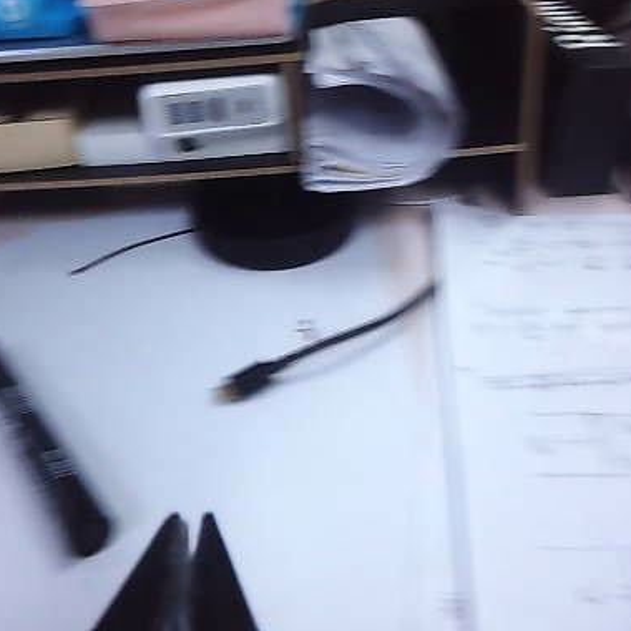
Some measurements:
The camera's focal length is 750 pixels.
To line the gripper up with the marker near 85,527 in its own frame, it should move 5.7cm to the left and 14.6cm down.
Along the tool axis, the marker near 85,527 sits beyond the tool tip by 10.9cm.
